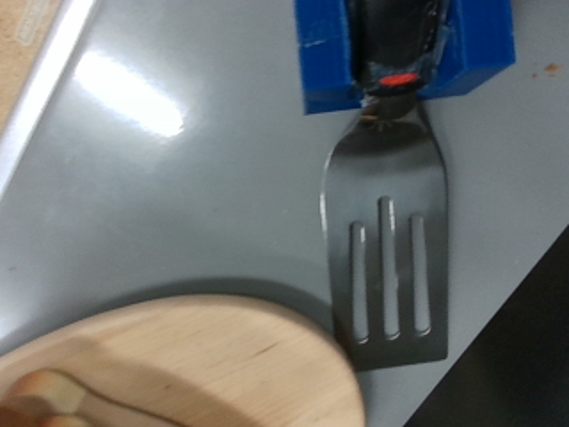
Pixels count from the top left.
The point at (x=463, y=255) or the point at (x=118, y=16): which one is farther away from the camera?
the point at (x=463, y=255)
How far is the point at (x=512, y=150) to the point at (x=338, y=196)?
6.1 cm
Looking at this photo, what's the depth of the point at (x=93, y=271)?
19.4 cm
